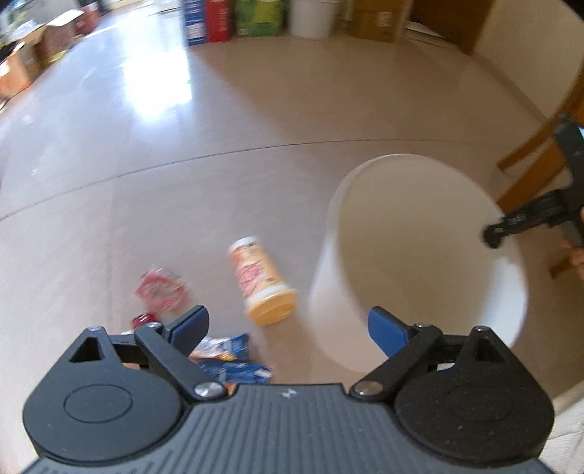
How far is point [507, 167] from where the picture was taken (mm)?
736 mm
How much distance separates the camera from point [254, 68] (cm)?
77.7 cm
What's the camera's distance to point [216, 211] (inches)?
20.6 in
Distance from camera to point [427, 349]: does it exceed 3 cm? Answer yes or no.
yes
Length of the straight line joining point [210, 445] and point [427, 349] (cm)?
7.1 cm
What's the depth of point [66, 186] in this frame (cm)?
50.7 cm
